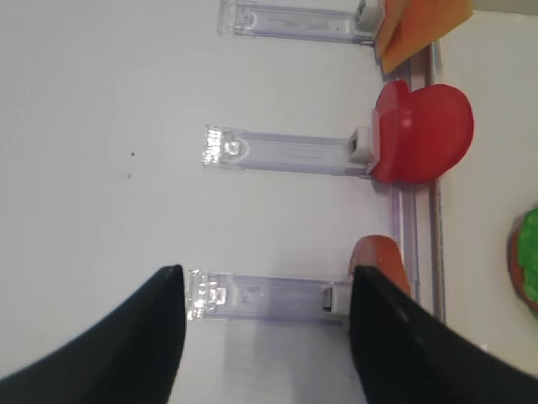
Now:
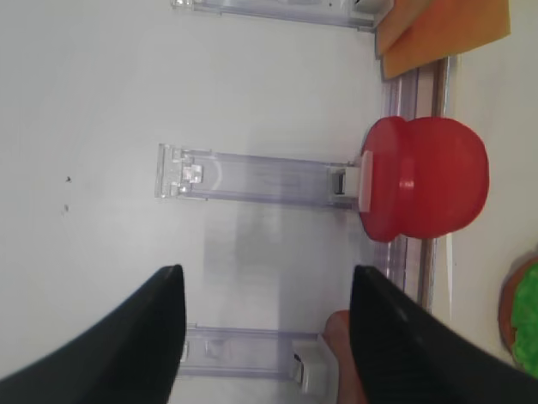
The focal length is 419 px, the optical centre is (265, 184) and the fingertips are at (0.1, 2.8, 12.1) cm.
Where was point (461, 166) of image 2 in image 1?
[450, 114]
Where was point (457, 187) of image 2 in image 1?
[449, 130]
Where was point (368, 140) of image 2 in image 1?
[376, 105]
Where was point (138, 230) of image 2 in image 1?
[186, 193]
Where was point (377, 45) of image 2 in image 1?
[376, 52]
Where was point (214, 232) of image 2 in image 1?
[250, 196]
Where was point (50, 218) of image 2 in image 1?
[115, 184]
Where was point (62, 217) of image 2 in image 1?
[127, 182]
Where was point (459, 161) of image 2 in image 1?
[448, 110]
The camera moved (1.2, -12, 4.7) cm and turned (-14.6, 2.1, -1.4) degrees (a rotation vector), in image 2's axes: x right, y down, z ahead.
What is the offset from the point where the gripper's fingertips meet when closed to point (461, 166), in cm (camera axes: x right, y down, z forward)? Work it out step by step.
Same point in image 1: (450, 114)
Lens distortion: small
Without the rotation = (450, 114) rotated by (14.6, -2.1, 1.4) degrees = (449, 4)
Parallax in y = 4 − 166 = -162 px
Pixels from centre = 4 − 184 = -180 px
Depth = (focal length × move down − pixels from centre × move ahead) / parallax = (419 × (-12) − (-180) × 4.7) / (-162) = (-5028 − (-846)) / (-162) = -4182 / (-162) = 25.8 cm
Right of the camera = (x − centre x) × depth / focal length = (461 − 265) × 25.8 / 419 = 12.1 cm
Down from the camera = (y − centre y) × depth / focal length = (166 − 184) × 25.8 / 419 = -1.1 cm
From the fingertips = (right, down, depth) − fingertips = (12.1, -1.1, 25.8) − (0.1, 2.8, 12.1) = (12.0, -3.9, 13.7) cm
If I closed now, would that point be between the fingertips? no
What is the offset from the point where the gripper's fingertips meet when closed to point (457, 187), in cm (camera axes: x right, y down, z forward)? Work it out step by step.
Same point in image 1: (449, 130)
Lens distortion: small
Without the rotation = (449, 130) rotated by (14.6, -2.1, 1.4) degrees = (445, 22)
Parallax in y = 22 − 187 = -165 px
Pixels from centre = 22 − 184 = -162 px
Depth = (focal length × move down − pixels from centre × move ahead) / parallax = (419 × (-12) − (-162) × 4.7) / (-165) = (-5028 − (-761.4)) / (-165) = -4266.6 / (-165) = 25.9 cm
Right of the camera = (x − centre x) × depth / focal length = (457 − 265) × 25.9 / 419 = 11.9 cm
Down from the camera = (y − centre y) × depth / focal length = (187 − 184) × 25.9 / 419 = 0.2 cm
From the fingertips = (right, down, depth) − fingertips = (11.9, 0.2, 25.9) − (0.1, 2.8, 12.1) = (11.8, -2.6, 13.8) cm
If I closed now, would that point be between the fingertips? no
